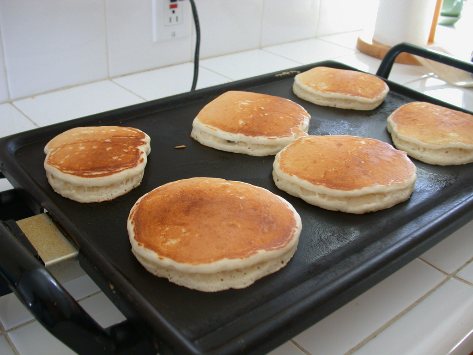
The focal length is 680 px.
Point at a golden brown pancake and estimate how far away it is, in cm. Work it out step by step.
Position in the image: (213, 233)
Edges: (129, 231), (298, 234)
Span in pixels = √((298 - 129)² + (234 - 231)²) = 169 px
True span ≈ 11.2 cm
Distance = focal length × true span / span in pixels = 680 × 11.2 / 169 = 45.1 cm
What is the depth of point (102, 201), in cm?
50.7
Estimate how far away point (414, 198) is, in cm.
53.3
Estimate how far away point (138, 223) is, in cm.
46.5
